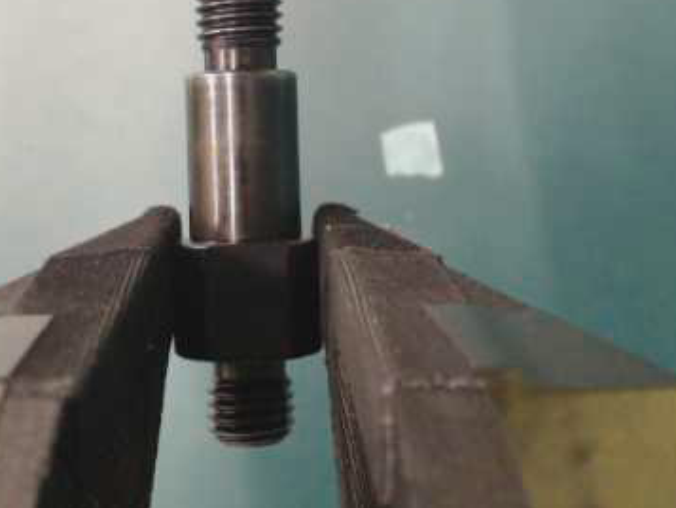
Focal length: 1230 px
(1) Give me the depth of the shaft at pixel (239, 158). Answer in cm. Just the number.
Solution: 15.7
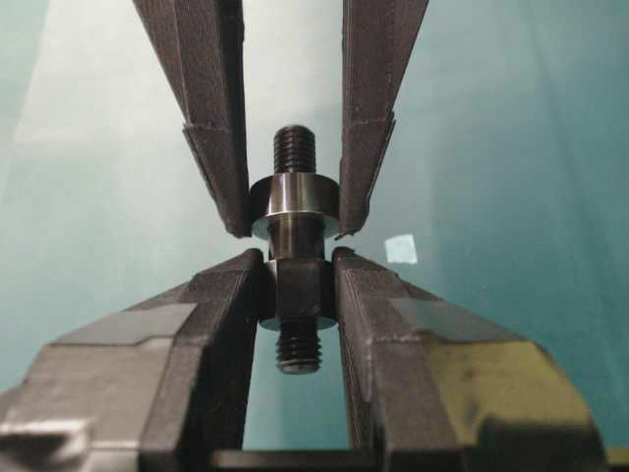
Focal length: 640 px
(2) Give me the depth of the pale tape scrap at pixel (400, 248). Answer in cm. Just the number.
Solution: 26.0
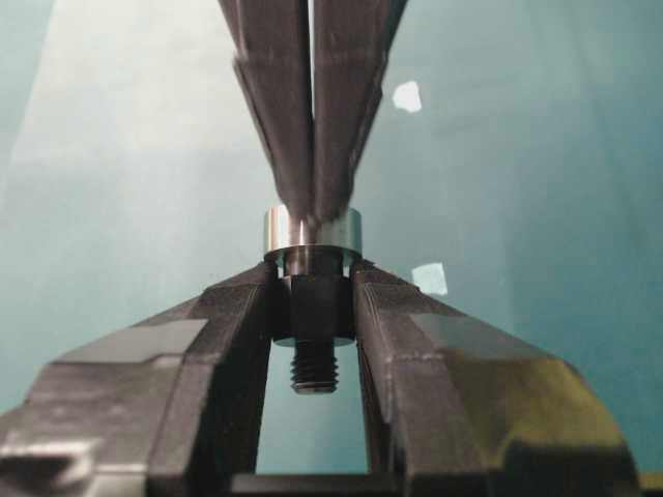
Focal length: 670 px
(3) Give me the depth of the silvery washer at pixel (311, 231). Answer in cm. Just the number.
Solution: 15.4
